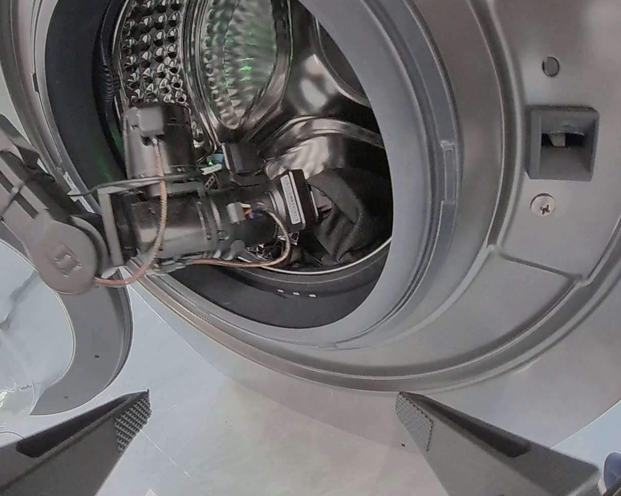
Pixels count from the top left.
**Question:** What's the camera depth reading for pixel (x=148, y=365) in cm?
**Answer:** about 65.0cm

**Question:** Depth estimate for pixel (x=63, y=75), please. Report lengths in cm.
**Answer:** about 12.7cm

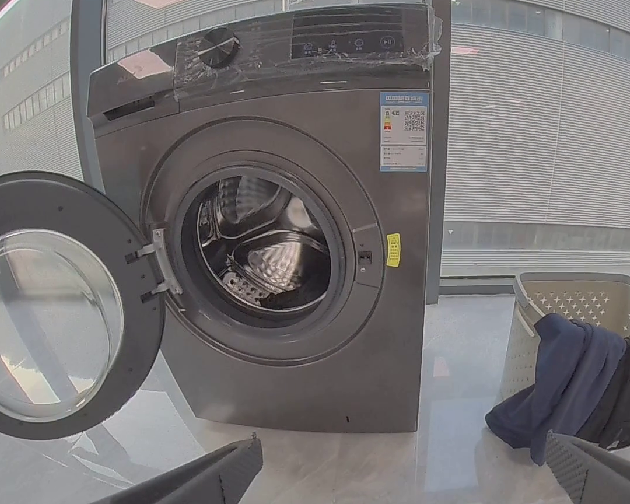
**Question:** What's the camera depth reading for pixel (x=186, y=195) in cm?
**Answer:** about 51.5cm

**Question:** Depth estimate for pixel (x=494, y=52), please. Report lengths in cm.
**Answer:** about 91.5cm

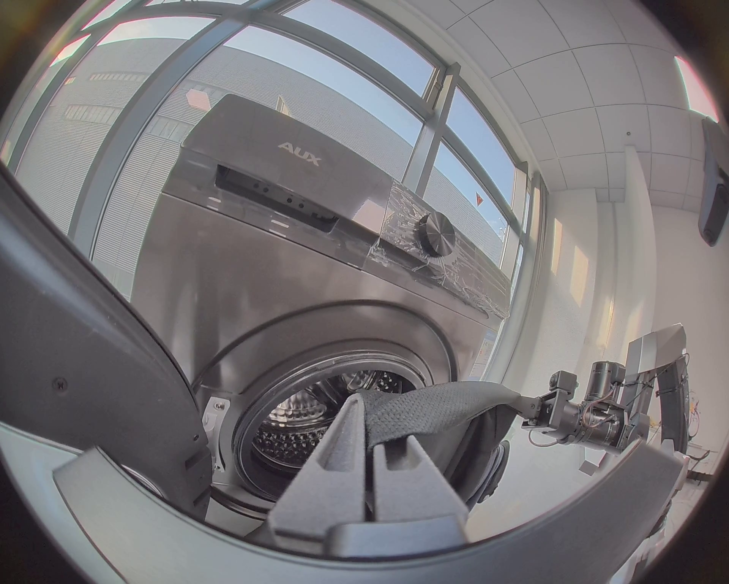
**Question:** What's the camera depth reading for pixel (x=540, y=321) in cm?
**Answer:** about 169.6cm

**Question:** Depth estimate for pixel (x=281, y=319), please. Report lengths in cm.
**Answer:** about 18.6cm

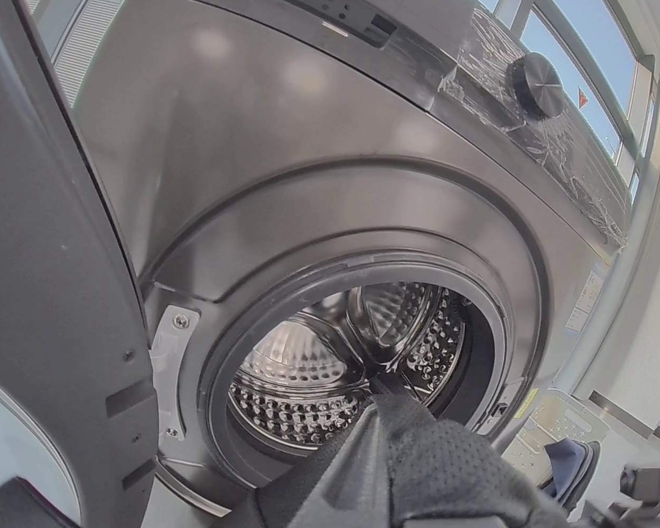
**Question:** What's the camera depth reading for pixel (x=527, y=221) in cm?
**Answer:** about 21.1cm

**Question:** Depth estimate for pixel (x=310, y=169), please. Report lengths in cm.
**Answer:** about 16.7cm

